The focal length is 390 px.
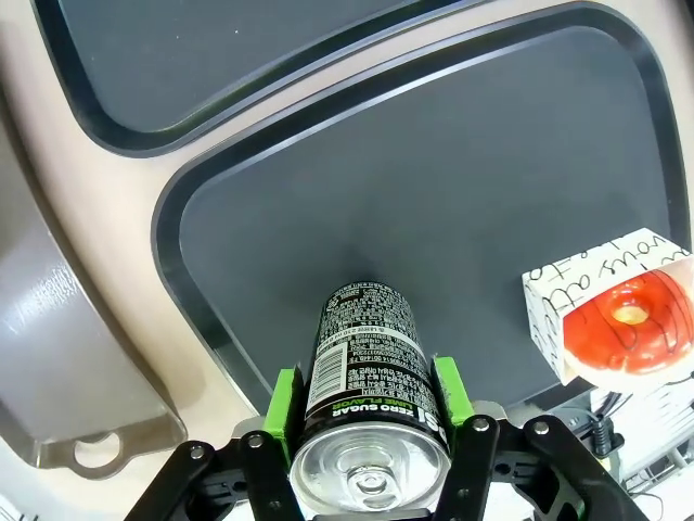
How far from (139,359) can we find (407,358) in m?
0.214

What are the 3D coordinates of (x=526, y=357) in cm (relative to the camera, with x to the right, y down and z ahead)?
(12.5, 5.6, 26.3)

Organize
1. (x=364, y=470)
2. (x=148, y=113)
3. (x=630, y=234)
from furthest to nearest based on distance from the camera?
(x=630, y=234), (x=148, y=113), (x=364, y=470)

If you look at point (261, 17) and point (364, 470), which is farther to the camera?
point (261, 17)

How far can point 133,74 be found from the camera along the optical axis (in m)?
0.179

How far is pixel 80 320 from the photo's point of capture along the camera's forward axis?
244 millimetres

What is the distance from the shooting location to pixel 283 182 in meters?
0.210

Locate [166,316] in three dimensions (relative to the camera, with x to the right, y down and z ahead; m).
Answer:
(-0.128, 0.024, 0.246)

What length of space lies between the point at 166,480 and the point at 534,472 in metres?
0.097

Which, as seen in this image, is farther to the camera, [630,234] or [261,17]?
[630,234]

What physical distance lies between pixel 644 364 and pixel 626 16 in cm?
21.3

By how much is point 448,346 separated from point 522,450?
0.165 metres

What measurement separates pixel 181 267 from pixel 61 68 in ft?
0.504

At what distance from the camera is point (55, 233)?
212 millimetres

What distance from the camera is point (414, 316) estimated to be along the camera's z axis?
246 mm

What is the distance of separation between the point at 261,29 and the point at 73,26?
130 mm

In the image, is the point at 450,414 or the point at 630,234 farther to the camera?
the point at 630,234

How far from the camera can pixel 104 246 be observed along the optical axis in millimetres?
223

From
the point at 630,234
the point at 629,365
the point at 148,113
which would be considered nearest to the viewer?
the point at 629,365

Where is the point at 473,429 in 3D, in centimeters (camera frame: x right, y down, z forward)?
(3.2, 4.0, 9.7)

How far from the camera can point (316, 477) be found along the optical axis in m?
0.107

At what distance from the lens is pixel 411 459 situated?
10.3cm

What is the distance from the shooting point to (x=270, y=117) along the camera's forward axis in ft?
0.640
